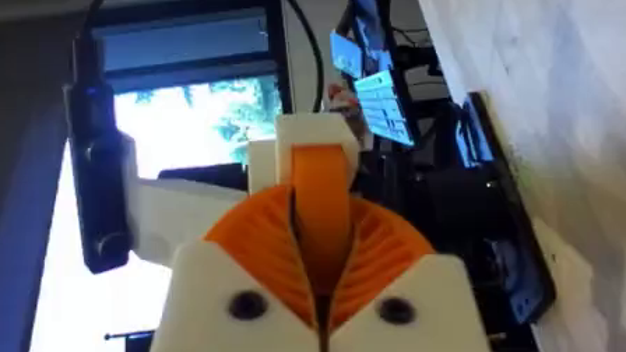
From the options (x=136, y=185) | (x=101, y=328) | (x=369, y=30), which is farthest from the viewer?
(x=101, y=328)

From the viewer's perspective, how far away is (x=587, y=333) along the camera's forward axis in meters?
0.323

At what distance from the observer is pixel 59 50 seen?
2601 mm

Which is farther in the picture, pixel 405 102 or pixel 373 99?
pixel 373 99

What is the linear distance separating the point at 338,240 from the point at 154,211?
0.525ft

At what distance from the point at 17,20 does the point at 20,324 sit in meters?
1.705

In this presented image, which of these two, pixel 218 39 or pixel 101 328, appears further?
pixel 218 39

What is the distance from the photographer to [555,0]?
0.307 m

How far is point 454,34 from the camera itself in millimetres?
505

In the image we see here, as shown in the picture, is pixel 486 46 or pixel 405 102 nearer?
pixel 486 46

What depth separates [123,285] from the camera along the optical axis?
1.960 m

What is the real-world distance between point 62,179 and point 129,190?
2098mm

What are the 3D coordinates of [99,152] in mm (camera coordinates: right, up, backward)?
(-123, 13, -295)

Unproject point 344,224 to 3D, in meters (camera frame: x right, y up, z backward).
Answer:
(0.011, -0.017, -0.176)

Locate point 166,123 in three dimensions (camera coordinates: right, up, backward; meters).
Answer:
(-0.775, 0.279, -2.709)

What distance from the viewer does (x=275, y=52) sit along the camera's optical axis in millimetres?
2633

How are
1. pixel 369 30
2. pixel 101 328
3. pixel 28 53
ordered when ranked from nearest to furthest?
1. pixel 369 30
2. pixel 101 328
3. pixel 28 53

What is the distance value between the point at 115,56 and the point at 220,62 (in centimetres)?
58.6

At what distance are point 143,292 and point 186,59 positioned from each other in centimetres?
133.9

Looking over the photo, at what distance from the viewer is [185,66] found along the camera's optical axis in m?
2.747

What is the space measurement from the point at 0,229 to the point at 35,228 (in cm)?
13.2

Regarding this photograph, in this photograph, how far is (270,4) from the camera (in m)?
2.628

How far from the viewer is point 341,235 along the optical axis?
6.90 inches
